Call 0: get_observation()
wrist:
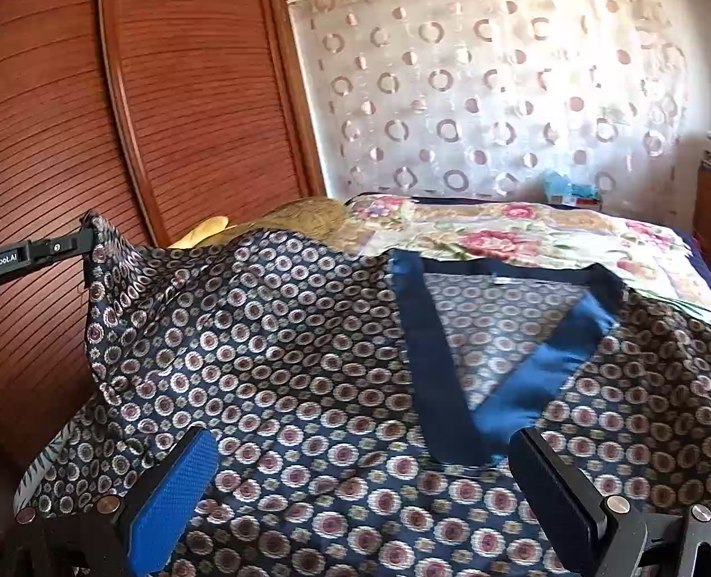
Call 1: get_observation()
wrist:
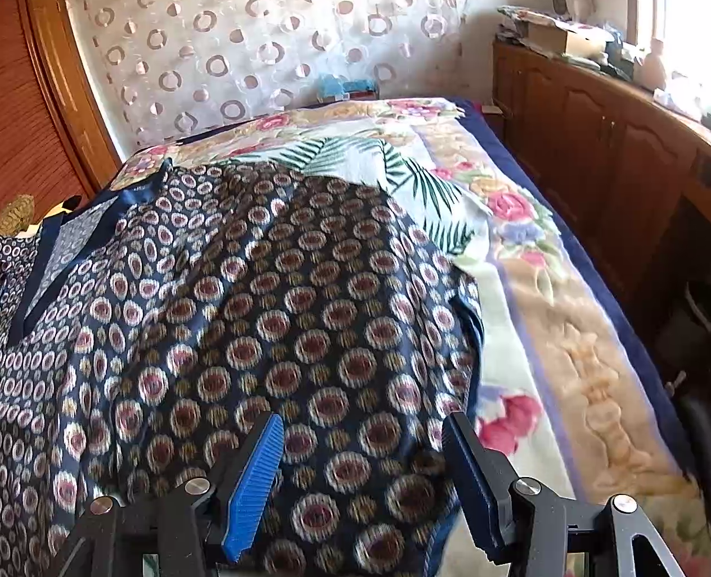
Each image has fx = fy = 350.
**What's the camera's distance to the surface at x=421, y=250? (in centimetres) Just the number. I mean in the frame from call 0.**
104.2

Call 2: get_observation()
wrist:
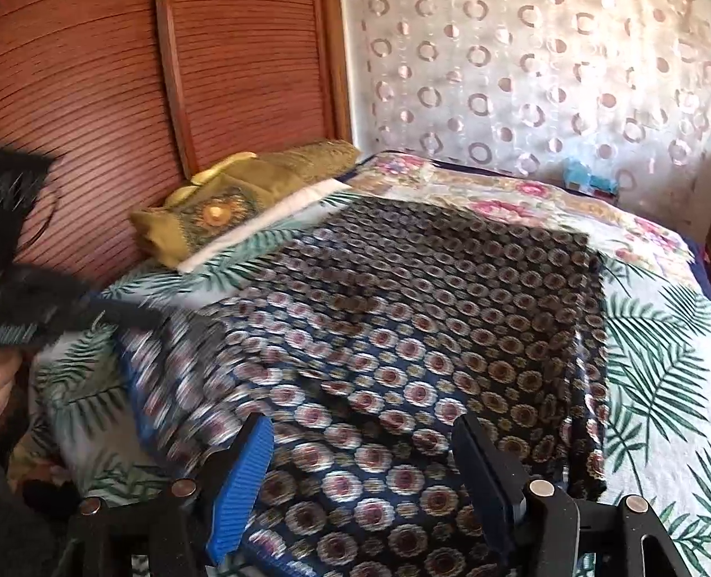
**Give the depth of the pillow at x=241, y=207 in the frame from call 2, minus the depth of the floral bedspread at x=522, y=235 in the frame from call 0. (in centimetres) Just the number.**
-61.5

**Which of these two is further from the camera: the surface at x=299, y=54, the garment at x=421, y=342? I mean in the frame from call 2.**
surface at x=299, y=54

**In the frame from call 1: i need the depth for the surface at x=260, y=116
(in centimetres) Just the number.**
185.9

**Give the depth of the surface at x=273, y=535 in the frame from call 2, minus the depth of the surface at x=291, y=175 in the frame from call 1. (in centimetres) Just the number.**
-12.7

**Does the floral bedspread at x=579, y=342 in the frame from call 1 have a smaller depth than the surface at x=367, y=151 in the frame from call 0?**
yes

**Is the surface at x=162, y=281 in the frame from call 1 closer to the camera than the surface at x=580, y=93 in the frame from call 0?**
yes

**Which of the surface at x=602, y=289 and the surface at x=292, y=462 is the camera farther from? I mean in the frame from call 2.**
surface at x=602, y=289

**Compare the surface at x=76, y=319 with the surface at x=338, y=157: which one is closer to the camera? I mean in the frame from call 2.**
surface at x=76, y=319

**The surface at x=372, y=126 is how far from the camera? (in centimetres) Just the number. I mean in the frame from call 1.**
106.8

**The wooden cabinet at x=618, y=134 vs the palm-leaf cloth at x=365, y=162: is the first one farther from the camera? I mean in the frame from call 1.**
yes

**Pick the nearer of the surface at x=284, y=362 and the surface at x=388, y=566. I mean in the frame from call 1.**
surface at x=388, y=566

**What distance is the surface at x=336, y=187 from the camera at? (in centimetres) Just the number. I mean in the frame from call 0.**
239.4

